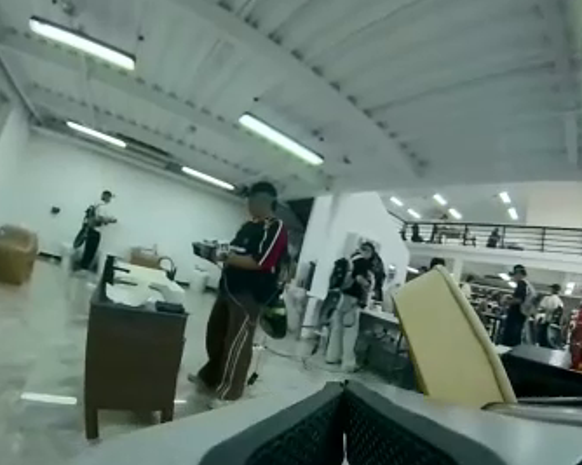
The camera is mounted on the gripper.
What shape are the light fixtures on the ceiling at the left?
They are long, narrow rectangles.
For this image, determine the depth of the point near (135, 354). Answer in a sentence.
Looking through the camera, the point near (135, 354) is about 3.8 ft away.
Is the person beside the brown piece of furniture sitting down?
No, that person is standing.
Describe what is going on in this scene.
Several people are standing around a large indoor space with a shiny floor and long ceiling lights. One person in dark clothes stands by a brown piece of furniture, holding something in front of them. Dark gripper jaws show at the bottom, and a railed upper level is visible on the right.
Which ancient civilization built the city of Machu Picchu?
The Inca
